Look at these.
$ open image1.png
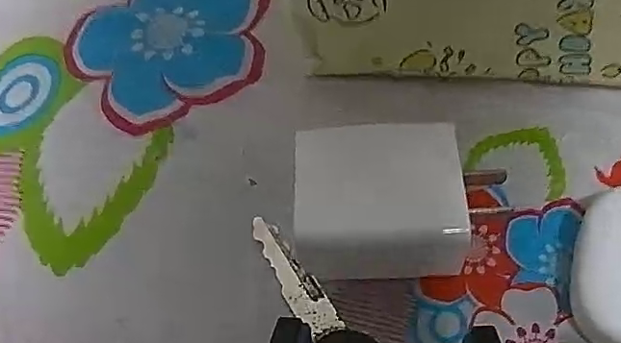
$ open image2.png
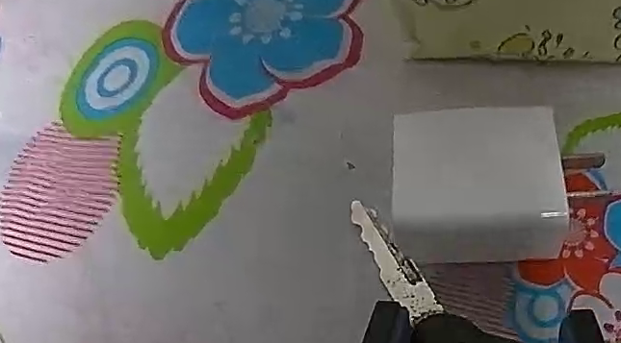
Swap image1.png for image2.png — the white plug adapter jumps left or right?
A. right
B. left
A
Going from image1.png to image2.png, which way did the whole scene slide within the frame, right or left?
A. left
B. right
B
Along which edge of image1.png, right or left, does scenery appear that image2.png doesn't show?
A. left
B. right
B
